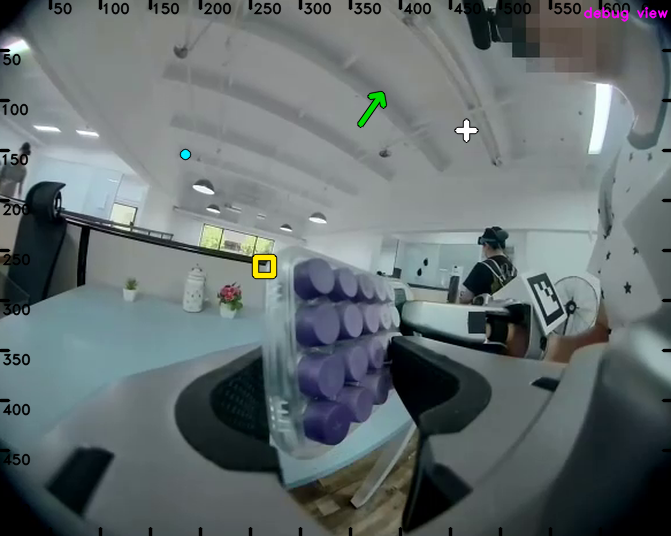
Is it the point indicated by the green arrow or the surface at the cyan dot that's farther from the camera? I'd go with the surface at the cyan dot.
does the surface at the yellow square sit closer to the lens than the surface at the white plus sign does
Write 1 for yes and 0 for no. 1
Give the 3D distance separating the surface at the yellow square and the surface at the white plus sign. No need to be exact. Somewhere around 354 cm.
